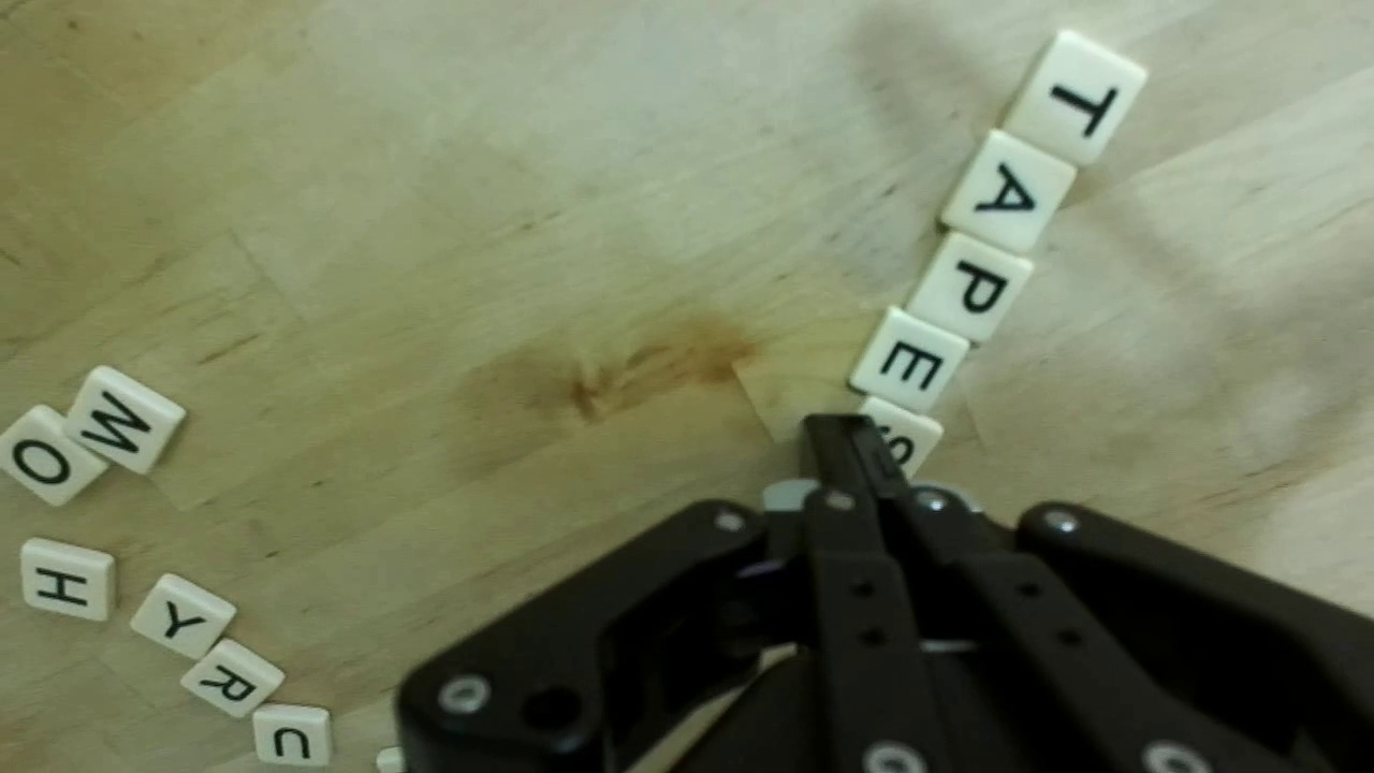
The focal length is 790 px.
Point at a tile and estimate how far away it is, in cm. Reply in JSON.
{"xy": [1013, 186], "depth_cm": 14.9}
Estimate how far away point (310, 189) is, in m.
0.150
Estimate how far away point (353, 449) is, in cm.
17.6
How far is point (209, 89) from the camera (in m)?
0.142
